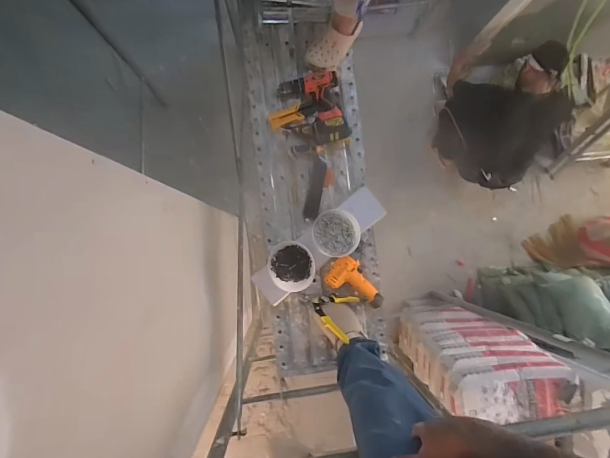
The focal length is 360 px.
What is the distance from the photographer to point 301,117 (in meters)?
1.226

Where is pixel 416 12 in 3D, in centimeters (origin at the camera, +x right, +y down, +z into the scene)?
(73.5, -142.5, 238.6)

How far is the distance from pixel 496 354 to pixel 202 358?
142.0 cm

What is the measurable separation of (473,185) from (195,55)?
6.611 feet

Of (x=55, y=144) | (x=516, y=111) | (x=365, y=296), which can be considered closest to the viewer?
(x=55, y=144)

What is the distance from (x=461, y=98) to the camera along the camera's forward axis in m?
2.132

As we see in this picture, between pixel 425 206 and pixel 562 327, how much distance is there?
1.049 metres

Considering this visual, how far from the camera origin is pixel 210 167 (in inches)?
95.70

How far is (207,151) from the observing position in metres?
2.412

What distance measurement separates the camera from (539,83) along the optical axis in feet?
6.519

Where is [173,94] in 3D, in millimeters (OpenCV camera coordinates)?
(-876, -890, 2403)

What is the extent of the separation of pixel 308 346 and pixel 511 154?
1649mm

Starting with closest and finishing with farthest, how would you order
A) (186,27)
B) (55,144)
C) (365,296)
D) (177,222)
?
(55,144) < (177,222) < (365,296) < (186,27)

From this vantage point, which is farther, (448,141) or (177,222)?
(448,141)

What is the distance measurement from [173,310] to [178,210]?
0.773 ft

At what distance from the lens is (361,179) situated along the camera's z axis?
125.3 centimetres

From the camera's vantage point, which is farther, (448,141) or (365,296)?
(448,141)

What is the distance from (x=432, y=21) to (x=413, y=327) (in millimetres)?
1979

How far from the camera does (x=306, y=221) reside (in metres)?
1.224

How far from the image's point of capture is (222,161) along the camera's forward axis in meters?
2.457

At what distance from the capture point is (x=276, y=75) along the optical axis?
123.1 cm

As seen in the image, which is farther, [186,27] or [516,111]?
[186,27]

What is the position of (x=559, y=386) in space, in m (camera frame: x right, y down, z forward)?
(1.096, 0.678, 1.561)
